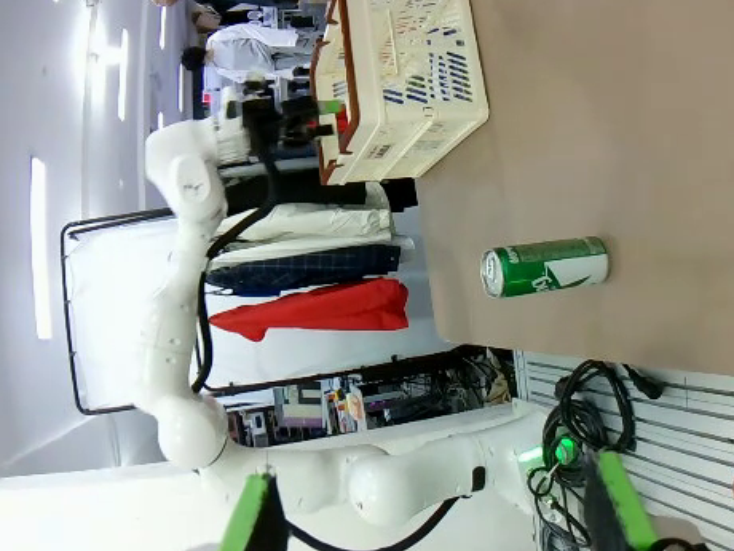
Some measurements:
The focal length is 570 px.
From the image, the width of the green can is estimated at 0.049 m.
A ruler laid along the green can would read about 0.140 m.
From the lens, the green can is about 0.569 m away.
